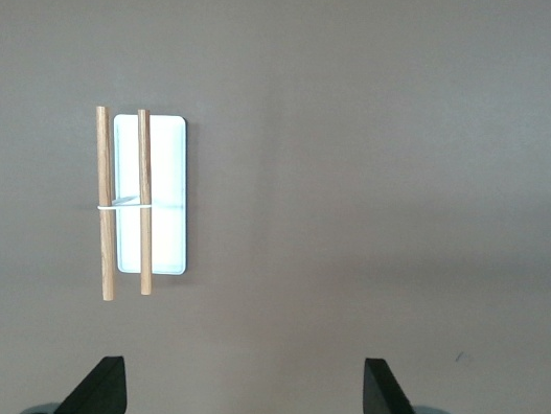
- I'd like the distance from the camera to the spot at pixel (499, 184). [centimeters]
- From the viewpoint of this photo, the spot at pixel (499, 184) is 62.2 centimeters away.
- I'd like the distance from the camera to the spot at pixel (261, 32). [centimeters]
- From the viewpoint of this photo, the spot at pixel (261, 32) is 60.0 centimeters away.
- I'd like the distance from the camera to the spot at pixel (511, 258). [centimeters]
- From the viewpoint of this photo, the spot at pixel (511, 258) is 63.4 centimeters away.
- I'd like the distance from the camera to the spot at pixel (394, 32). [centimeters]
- From the viewpoint of this photo, the spot at pixel (394, 32) is 60.0 centimeters away.
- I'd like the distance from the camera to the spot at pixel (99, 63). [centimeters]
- From the viewpoint of this photo, the spot at pixel (99, 63) is 60.5 centimeters away.
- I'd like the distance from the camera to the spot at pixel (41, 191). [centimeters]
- From the viewpoint of this photo, the spot at pixel (41, 191) is 62.4 centimeters away.
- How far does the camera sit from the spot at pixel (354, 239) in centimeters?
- The z-distance from the camera to the spot at pixel (354, 239) is 63.1 centimeters.
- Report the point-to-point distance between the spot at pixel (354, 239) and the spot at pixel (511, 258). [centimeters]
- The segment joining the spot at pixel (354, 239) and the spot at pixel (511, 258) has a length of 25.0 centimeters.
